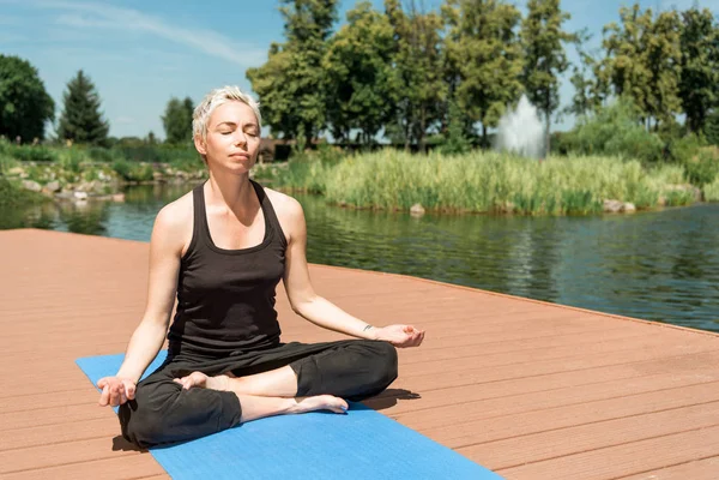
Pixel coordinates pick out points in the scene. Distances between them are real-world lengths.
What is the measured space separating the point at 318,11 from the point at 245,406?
146 ft

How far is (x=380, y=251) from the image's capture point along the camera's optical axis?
38.4ft

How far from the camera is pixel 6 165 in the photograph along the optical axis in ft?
82.3

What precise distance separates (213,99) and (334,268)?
466 centimetres

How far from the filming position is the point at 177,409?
2408 millimetres

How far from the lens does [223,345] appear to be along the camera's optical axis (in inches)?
107

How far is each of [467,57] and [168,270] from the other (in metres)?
40.9

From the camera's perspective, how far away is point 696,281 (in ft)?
29.6

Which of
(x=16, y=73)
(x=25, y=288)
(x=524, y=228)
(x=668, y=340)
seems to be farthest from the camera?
(x=16, y=73)

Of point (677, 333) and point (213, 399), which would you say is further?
point (677, 333)

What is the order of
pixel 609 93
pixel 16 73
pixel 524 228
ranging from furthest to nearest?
pixel 16 73 → pixel 609 93 → pixel 524 228

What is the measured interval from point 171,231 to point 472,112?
133 ft

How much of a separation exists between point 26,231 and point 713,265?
357 inches

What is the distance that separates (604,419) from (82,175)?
26.9m

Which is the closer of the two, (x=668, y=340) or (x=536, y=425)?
(x=536, y=425)

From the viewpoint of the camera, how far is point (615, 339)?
413 cm

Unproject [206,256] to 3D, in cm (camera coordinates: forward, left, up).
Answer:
(262, 51, -5)

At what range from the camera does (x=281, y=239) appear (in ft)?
9.09

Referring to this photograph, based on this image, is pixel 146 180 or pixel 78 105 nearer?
pixel 146 180

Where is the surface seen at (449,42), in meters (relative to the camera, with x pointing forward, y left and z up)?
(41.78, -4.78, 10.41)

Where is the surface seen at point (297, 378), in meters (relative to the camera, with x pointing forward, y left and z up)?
(2.70, 0.21, -0.47)

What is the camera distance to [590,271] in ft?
31.8

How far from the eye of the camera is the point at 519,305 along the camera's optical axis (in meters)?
5.16
